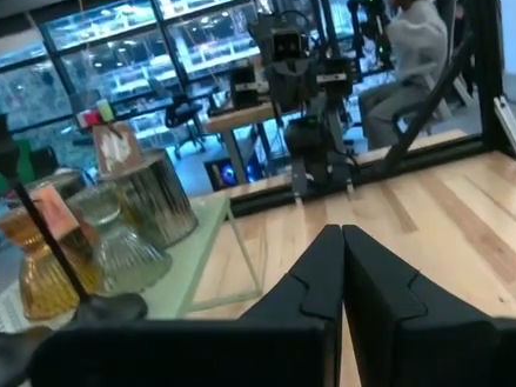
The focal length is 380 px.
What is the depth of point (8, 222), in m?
0.32
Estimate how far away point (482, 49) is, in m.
0.70
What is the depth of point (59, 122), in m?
3.56
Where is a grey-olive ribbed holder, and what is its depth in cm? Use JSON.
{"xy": [160, 212], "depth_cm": 38.4}
